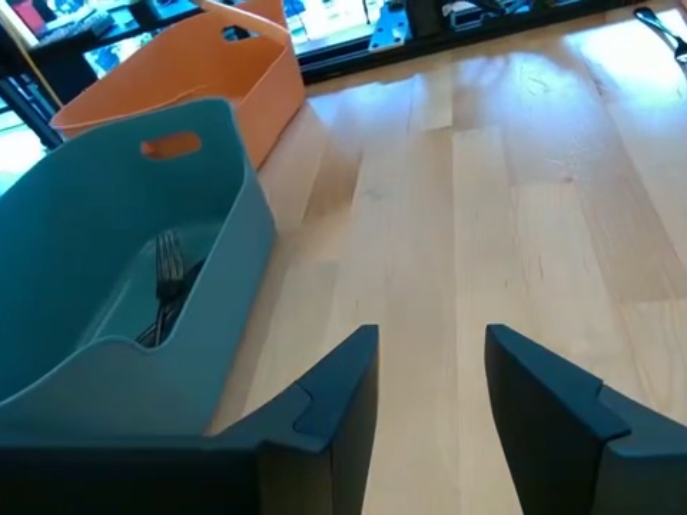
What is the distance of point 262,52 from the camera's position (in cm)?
61.5

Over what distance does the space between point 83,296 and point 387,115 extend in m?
0.348

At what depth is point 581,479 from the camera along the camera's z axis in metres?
0.060

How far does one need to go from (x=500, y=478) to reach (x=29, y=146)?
146.39 inches

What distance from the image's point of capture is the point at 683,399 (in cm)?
21.5

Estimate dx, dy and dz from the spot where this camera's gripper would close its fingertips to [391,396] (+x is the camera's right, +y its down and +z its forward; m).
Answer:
(0.009, 0.063, 0.168)

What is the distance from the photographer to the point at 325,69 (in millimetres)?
635

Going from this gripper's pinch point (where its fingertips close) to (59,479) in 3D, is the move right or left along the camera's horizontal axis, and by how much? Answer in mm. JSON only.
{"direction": "left", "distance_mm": 43}

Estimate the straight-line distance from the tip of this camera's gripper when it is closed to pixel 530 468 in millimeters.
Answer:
37

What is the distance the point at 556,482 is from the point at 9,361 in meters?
0.395

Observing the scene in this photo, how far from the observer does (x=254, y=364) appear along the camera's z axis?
332 millimetres

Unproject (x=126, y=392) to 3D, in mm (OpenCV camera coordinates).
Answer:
(-107, 67, 240)

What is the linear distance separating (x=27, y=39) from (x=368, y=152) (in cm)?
217.4

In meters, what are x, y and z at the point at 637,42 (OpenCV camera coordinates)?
(0.306, -0.225, 0.453)

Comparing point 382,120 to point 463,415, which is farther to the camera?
point 382,120

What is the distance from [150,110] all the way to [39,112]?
259.8 centimetres

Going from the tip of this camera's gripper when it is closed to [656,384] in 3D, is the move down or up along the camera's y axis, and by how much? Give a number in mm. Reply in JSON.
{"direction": "down", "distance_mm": 46}

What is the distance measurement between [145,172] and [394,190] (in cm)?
22.8

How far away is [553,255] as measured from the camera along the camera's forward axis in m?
0.306

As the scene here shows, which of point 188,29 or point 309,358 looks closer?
point 309,358

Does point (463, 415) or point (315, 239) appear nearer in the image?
point (463, 415)

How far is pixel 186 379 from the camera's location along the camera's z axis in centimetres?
27.7

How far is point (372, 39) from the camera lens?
2.074 ft

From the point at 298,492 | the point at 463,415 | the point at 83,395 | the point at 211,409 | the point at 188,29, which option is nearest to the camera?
the point at 298,492

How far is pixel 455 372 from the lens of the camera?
0.890 ft

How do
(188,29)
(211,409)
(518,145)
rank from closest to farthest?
(211,409) → (518,145) → (188,29)

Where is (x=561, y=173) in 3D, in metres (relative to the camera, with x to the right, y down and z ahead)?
(0.176, -0.068, 0.358)
